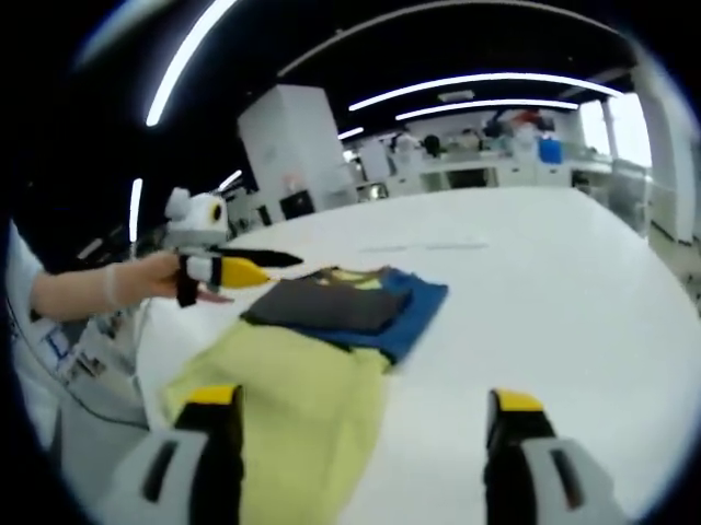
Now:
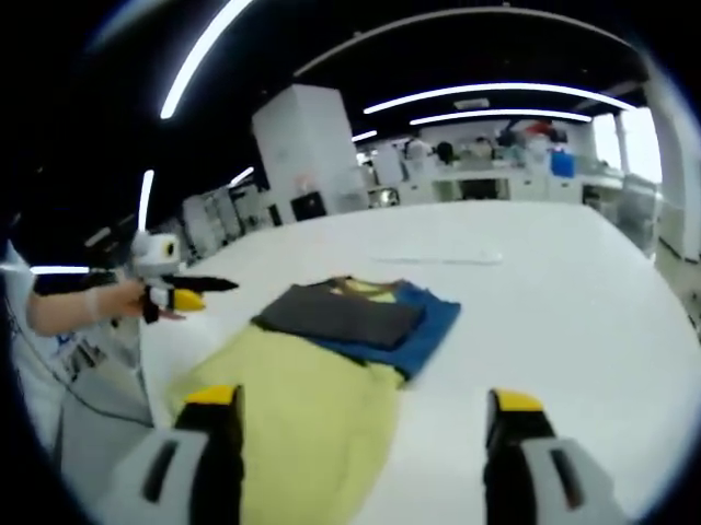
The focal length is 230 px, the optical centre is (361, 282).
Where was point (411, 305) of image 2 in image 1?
[397, 290]
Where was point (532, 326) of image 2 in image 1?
[522, 304]
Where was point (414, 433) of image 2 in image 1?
[402, 417]
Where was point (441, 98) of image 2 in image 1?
[426, 92]
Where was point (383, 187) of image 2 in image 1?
[372, 183]
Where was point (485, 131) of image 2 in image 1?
[472, 123]
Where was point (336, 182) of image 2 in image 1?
[324, 179]
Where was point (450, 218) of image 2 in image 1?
[437, 206]
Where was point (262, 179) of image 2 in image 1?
[250, 181]
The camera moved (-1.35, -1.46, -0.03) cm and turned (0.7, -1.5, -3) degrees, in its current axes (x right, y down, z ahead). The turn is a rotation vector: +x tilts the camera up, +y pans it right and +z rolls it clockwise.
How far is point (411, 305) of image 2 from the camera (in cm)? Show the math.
In image 1: (397, 290)
Lens distortion: small
With the camera's turn undone = (397, 290) rotated by (-0.7, 1.5, 3) degrees = (403, 295)
Parallax in y = 295 − 305 = -10 px
Pixels from centre = 295 − 282 = 13 px
Depth = (focal length × move down − pixels from centre × move ahead) / parallax = (230 × (-1.46) − 13 × (-0.03)) / (-10) = (-335.8 − (-0.39)) / (-10) = -335.41 / (-10) = 33.5 cm
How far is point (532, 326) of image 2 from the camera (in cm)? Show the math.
In image 1: (522, 304)
Lens distortion: too large to triangulate
Depth by eye ≈ 22.9 cm
